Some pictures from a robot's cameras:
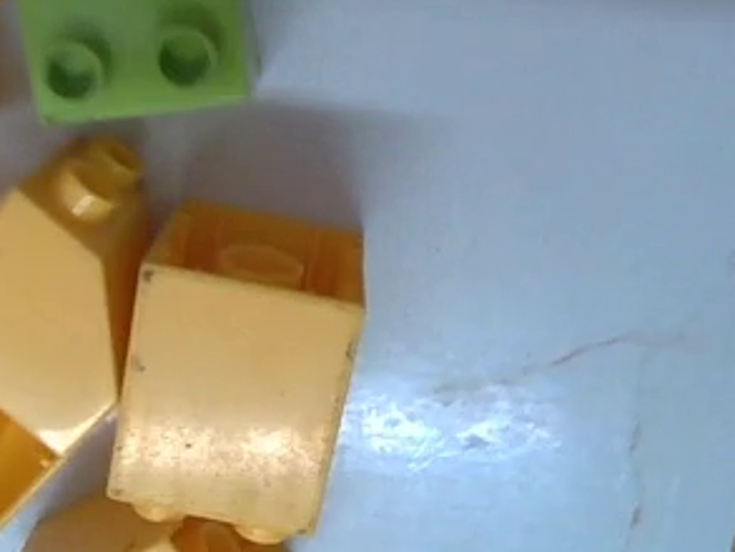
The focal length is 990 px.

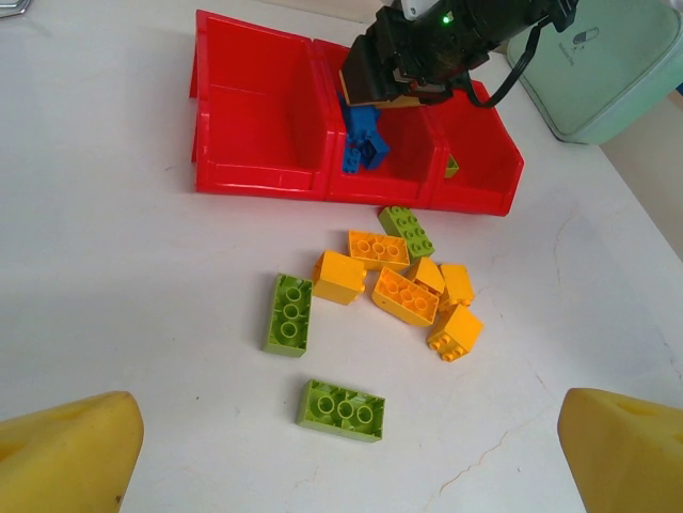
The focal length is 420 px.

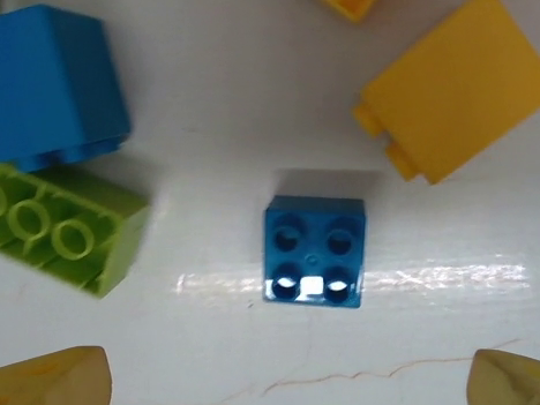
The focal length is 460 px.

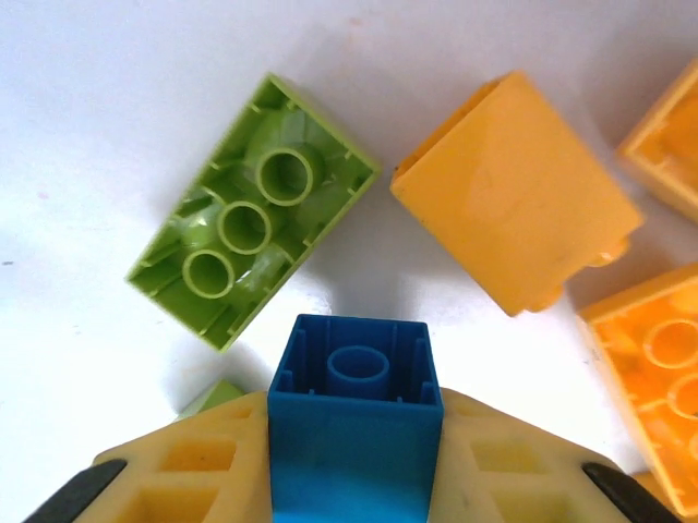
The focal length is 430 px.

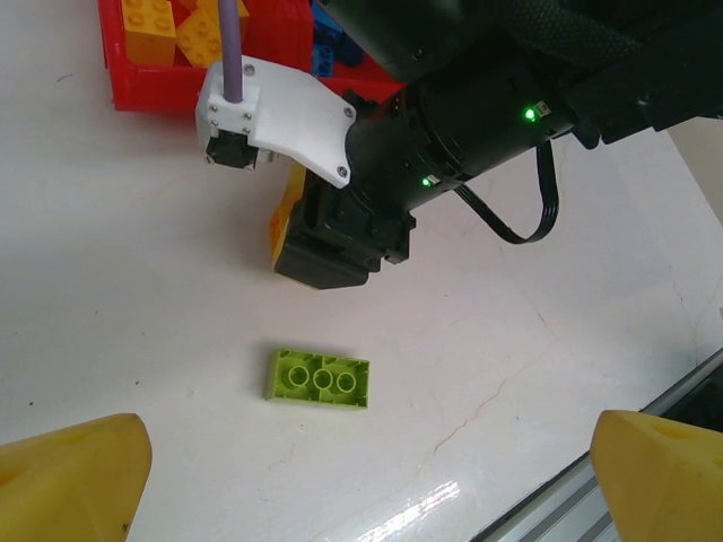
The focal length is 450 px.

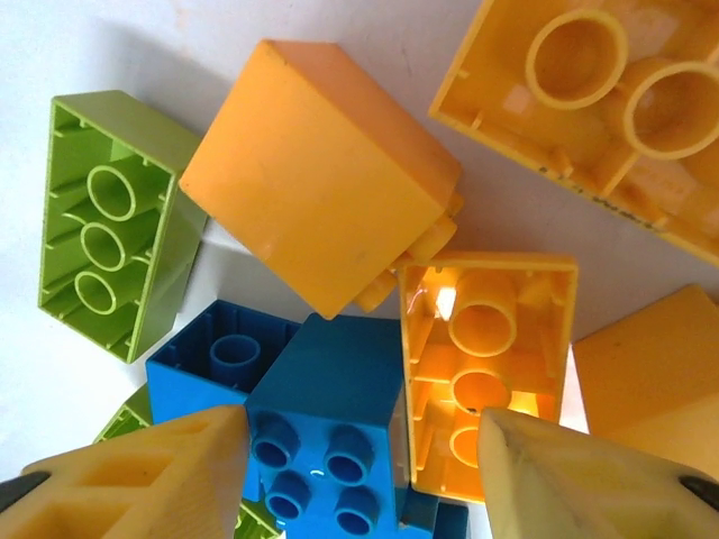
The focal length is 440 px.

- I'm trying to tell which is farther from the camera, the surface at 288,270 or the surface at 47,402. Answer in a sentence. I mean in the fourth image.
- That's the surface at 47,402.
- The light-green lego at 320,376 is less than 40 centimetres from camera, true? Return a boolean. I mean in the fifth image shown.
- true
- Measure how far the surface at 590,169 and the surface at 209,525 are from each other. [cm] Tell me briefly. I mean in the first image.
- Approximately 9 centimetres.
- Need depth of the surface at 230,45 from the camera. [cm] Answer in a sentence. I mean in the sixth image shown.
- It's roughly 10 centimetres from the lens.
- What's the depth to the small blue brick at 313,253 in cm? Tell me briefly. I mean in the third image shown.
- About 14 centimetres.
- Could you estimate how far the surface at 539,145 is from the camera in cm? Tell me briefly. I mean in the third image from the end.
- 8 centimetres or so.
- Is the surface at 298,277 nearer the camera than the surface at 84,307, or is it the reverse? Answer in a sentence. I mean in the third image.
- The nearer one is the surface at 298,277.
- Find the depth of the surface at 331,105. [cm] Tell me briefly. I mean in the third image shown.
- Roughly 15 centimetres.
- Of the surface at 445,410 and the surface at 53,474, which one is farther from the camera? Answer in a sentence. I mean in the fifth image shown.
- The surface at 445,410 is the more distant one.
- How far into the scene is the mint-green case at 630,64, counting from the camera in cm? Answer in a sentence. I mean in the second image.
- The mint-green case at 630,64 sits about 62 centimetres away.
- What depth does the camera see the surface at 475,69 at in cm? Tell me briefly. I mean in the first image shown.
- Depth: 16 centimetres.
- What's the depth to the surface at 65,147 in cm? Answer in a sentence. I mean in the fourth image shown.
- The surface at 65,147 sits about 12 centimetres away.
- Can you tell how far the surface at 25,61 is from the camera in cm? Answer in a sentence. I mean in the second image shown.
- The camera is 39 centimetres from the surface at 25,61.
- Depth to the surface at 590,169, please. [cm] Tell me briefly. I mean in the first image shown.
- About 16 centimetres.
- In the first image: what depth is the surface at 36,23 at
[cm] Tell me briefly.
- Somewhere near 14 centimetres.
